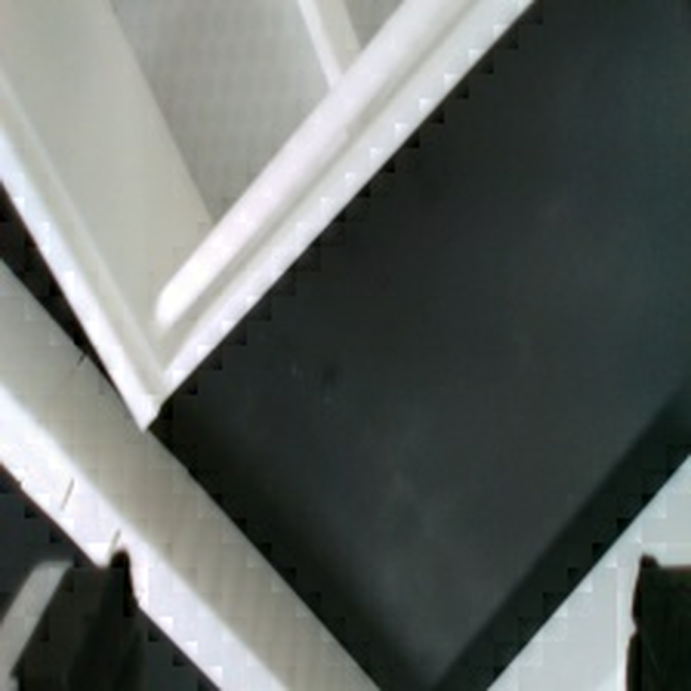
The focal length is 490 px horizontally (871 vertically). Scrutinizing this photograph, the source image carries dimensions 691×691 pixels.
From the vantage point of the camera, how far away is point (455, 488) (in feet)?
0.69

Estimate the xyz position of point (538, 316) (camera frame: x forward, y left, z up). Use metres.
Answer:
(0.187, -0.072, 0.005)

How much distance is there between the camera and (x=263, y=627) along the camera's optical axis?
0.692 feet

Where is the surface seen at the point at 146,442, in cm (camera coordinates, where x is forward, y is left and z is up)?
(20.6, 8.6, -2.4)

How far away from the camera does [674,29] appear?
15.7cm

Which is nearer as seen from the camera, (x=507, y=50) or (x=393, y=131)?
(x=393, y=131)

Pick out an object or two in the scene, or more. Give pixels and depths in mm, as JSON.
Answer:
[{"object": "table", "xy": [433, 402], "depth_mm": 200}]

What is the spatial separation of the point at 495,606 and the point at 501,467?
0.146 feet

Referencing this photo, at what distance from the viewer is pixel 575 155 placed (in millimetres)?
170

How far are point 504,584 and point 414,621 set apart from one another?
43 mm

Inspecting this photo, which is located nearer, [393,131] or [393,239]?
[393,131]

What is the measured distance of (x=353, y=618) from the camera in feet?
0.77

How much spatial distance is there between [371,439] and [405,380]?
2.2cm

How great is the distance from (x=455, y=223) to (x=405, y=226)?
18mm

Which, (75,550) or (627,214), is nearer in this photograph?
(627,214)

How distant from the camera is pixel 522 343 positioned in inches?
7.48

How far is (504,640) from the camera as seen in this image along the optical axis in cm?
23.3

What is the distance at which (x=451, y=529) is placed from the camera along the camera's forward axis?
21.7 centimetres
